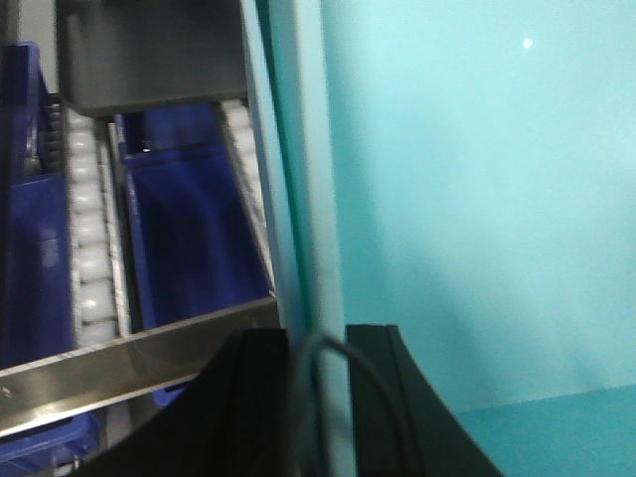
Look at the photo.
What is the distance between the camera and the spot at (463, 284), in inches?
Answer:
8.1
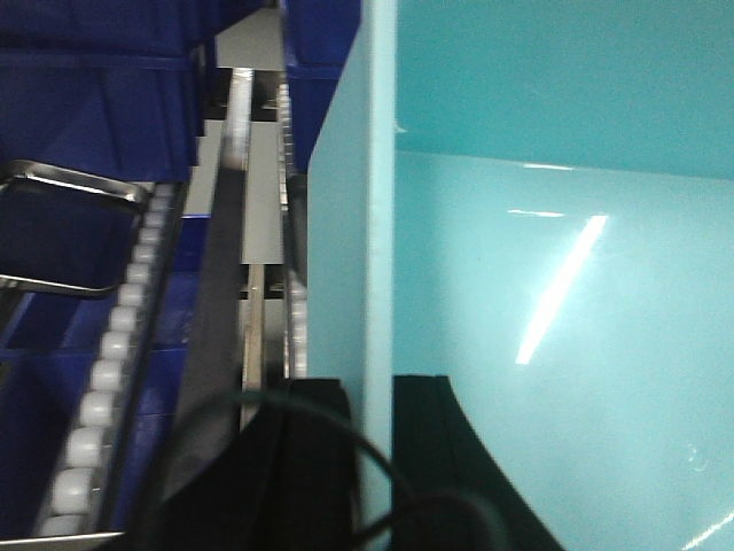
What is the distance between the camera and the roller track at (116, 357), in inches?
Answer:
20.4
